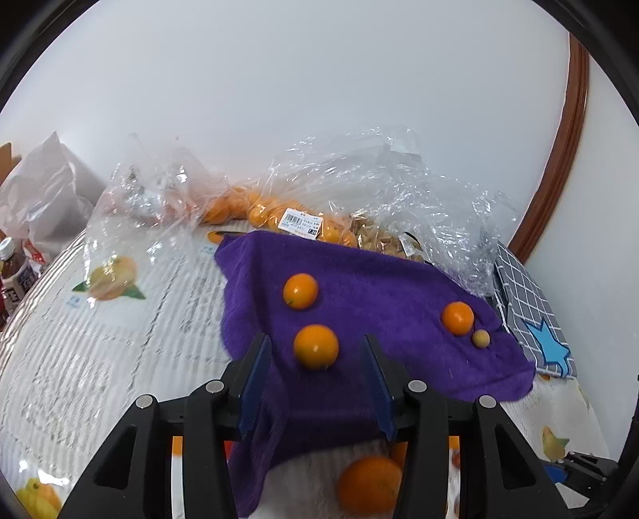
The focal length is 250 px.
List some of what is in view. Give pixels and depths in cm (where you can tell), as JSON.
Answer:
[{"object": "bottle", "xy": [12, 272]}, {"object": "blue star", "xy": [550, 345]}, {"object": "small yellowish fruit", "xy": [480, 339], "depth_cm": 25.1}, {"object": "purple towel", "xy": [383, 296], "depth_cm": 29.3}, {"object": "tablecloth", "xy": [120, 359], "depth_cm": 13.1}]

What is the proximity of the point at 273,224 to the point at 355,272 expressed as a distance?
0.137 meters

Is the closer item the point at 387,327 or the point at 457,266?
the point at 387,327

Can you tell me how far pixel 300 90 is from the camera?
31.3 centimetres

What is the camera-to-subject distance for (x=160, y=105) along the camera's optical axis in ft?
0.918

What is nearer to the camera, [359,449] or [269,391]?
[269,391]

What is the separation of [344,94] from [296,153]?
0.440ft

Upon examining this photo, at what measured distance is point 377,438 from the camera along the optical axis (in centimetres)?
14.6

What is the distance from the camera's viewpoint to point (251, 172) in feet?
1.254

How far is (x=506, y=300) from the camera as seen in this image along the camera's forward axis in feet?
1.089

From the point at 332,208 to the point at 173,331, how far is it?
11.55 inches

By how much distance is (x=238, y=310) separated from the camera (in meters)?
0.167

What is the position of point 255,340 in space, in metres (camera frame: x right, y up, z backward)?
(-0.028, -0.029, -0.107)

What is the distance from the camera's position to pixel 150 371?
0.136 meters

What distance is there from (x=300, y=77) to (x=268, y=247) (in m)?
0.290

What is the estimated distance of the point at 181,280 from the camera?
0.720 ft

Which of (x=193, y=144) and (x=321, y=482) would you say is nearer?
(x=321, y=482)

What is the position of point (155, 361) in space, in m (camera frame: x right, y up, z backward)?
(-0.117, -0.062, -0.144)
